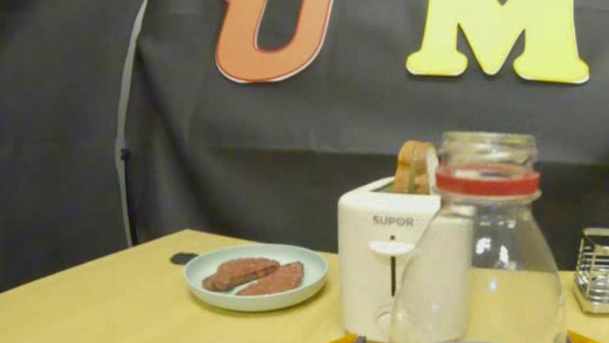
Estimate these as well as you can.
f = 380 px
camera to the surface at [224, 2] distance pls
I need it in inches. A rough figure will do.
35 in.

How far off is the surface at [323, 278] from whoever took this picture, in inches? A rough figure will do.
18 in.

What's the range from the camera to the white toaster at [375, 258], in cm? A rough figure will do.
33 cm.

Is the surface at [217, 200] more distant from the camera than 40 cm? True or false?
True.

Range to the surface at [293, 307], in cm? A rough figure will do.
42 cm.

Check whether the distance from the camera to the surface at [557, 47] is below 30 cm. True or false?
False.

